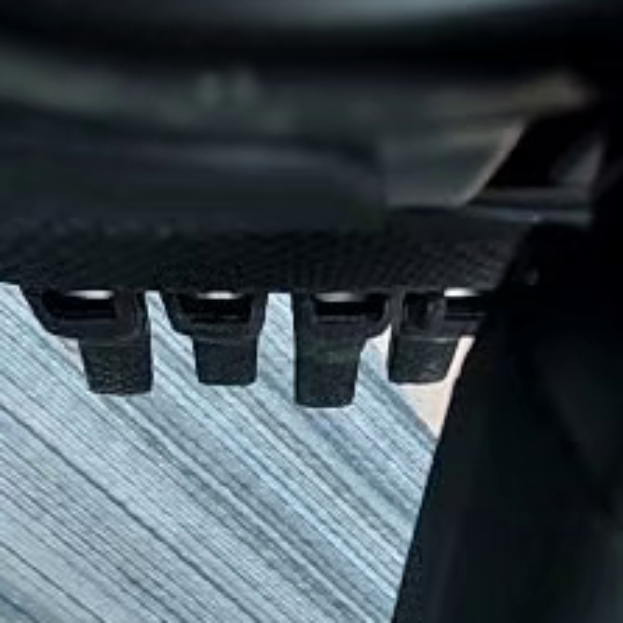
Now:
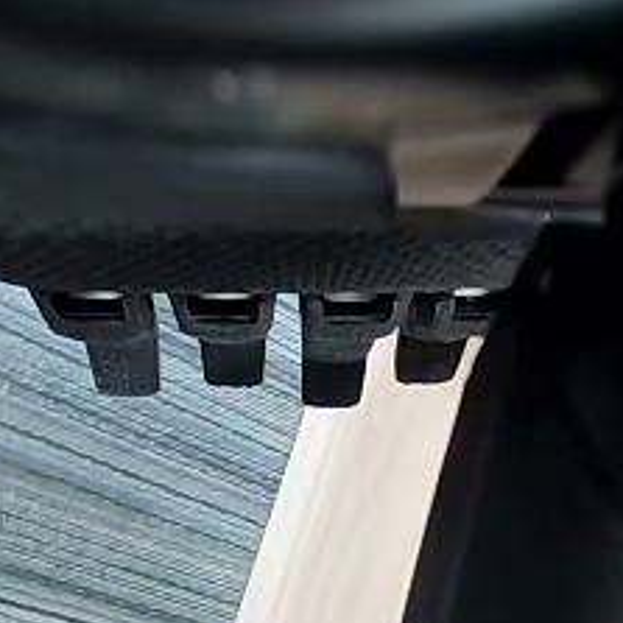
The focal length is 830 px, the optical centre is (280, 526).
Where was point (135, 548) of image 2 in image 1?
out of view
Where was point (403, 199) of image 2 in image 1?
on the gripper
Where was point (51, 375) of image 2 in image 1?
out of view
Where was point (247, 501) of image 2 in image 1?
out of view
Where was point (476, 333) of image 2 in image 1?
on the gripper
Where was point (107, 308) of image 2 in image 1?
on the gripper
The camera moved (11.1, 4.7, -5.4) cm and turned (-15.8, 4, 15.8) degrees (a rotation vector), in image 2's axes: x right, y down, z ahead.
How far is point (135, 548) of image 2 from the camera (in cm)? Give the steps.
Same point in image 1: out of view, so can't triangulate
Depth by eye ≈ 64.3 cm
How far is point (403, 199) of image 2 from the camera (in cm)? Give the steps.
Same point in image 1: it moves with the camera, so can't triangulate
Depth by eye ≈ 5.7 cm
